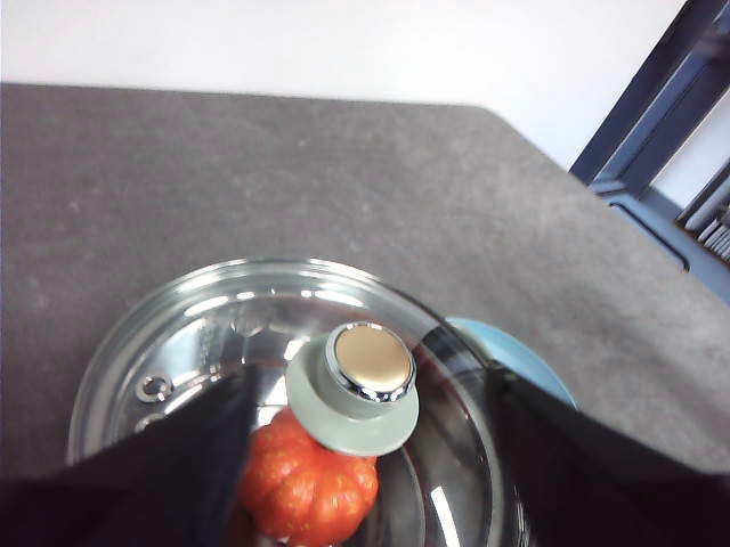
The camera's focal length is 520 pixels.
> Give a pixel on the pumpkin, and its distance along the optical axis in inches. Don't guess: give 'can't see it' if it isn't shown.
(309, 484), 10.9 in
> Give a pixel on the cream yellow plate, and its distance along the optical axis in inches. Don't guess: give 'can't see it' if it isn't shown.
can't see it
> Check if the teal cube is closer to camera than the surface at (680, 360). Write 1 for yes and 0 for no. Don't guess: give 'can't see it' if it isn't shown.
can't see it
> How far is the knob seen at (365, 382) located from the surface at (70, 181)? Don't guess: give 'can't see it' if it isn't shown.
Approx. 17.4 in.
